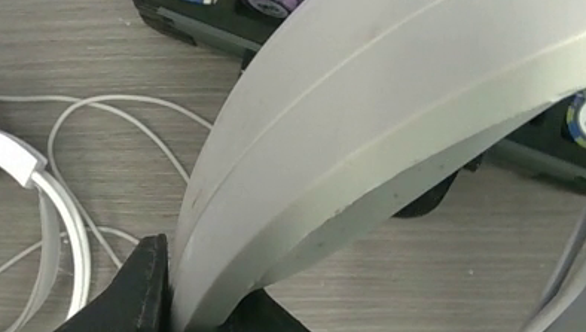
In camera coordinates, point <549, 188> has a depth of 44.7 centimeters.
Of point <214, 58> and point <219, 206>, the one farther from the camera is point <214, 58>.
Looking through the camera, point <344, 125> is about 8.1 centimeters away.
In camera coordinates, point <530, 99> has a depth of 7.2 centimeters.
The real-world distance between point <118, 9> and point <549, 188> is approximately 31.8 centimeters.
